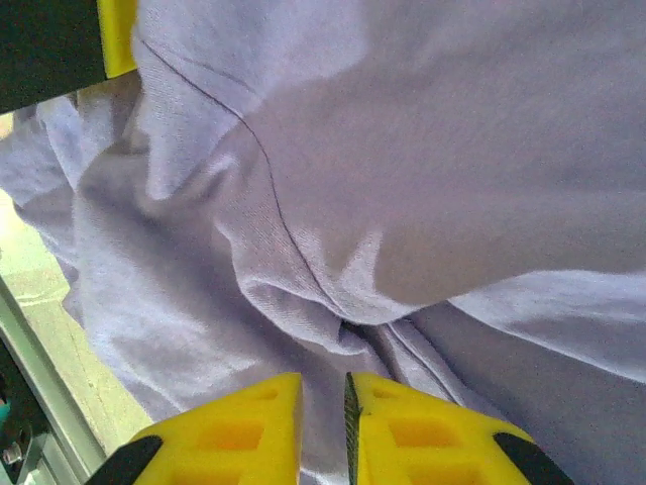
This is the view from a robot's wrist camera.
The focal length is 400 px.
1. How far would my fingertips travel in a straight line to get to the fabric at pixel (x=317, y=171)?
Roughly 6.0 cm.
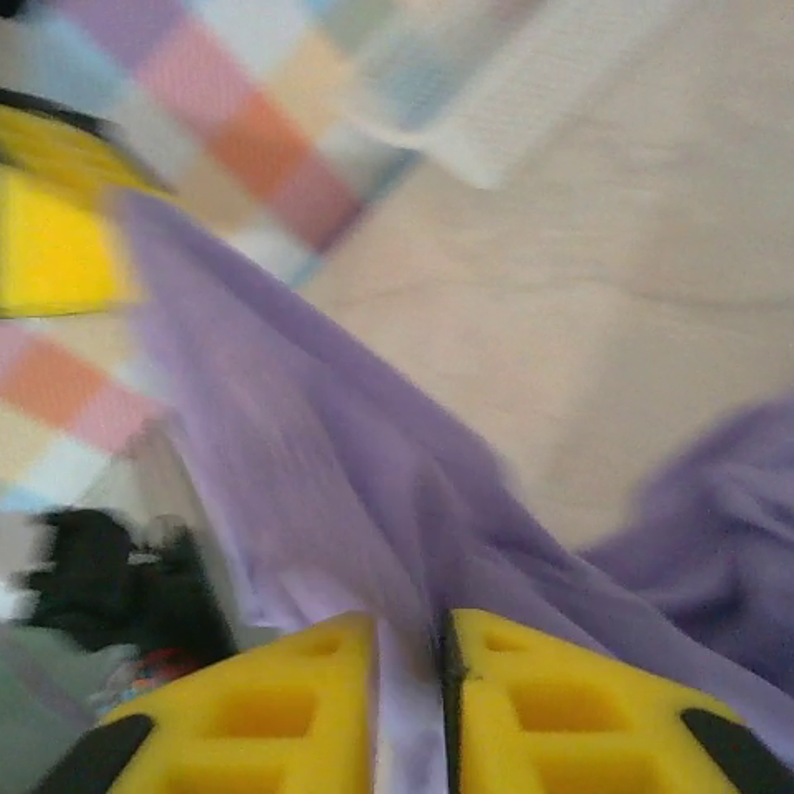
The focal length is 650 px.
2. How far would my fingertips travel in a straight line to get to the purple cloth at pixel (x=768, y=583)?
Roughly 21.6 cm.
